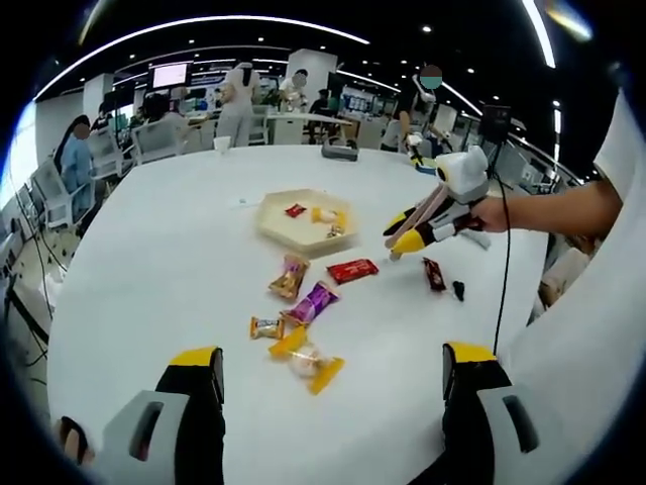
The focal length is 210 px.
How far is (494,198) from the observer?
25.7 cm

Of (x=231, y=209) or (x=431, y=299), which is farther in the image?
(x=231, y=209)

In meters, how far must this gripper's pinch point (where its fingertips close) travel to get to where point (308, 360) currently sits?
0.111

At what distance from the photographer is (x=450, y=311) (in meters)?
0.313

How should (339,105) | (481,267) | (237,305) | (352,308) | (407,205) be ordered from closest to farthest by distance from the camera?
(237,305)
(352,308)
(481,267)
(407,205)
(339,105)

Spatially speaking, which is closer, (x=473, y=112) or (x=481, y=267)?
(x=481, y=267)

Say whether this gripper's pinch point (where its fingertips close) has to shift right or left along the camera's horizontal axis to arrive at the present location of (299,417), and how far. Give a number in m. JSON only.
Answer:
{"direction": "left", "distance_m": 0.028}

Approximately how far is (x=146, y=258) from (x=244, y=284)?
21.1 cm

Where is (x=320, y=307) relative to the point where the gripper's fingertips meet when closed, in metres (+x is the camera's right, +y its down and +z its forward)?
(-0.009, 0.029, 0.153)

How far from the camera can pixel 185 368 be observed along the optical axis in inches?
2.61

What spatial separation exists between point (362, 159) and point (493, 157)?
147.0cm

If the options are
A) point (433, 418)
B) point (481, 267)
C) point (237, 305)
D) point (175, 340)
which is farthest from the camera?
point (481, 267)

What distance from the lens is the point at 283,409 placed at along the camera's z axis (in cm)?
17.3

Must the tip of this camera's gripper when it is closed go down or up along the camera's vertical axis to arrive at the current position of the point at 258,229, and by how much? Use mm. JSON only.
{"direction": "up", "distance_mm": 85}

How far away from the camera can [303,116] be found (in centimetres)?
245.1

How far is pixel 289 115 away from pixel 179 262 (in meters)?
2.800

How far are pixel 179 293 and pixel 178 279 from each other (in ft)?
0.099

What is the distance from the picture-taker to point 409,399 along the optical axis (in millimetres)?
195

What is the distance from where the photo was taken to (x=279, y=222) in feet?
1.387

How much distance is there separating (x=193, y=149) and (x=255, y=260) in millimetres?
2402

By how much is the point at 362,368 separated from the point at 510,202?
324mm

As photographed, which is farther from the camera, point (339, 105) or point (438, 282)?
point (339, 105)

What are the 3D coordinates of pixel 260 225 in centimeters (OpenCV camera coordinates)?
(-12.5, -4.0, 37.6)

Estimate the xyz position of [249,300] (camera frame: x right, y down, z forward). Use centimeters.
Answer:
(-11.0, 7.3, 27.6)

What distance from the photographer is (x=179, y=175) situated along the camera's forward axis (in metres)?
0.569

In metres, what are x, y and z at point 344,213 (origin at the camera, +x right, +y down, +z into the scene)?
(0.034, -0.075, 0.468)

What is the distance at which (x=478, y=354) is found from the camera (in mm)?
79
